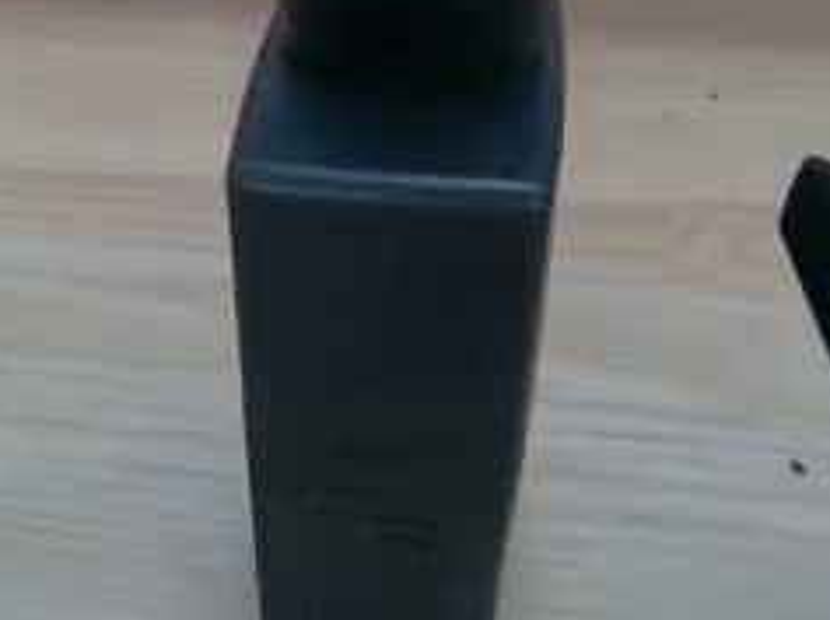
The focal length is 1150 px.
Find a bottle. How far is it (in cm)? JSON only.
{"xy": [397, 141], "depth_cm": 11.5}
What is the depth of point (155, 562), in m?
0.199
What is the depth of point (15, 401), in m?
0.230
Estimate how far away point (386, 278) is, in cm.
11.6
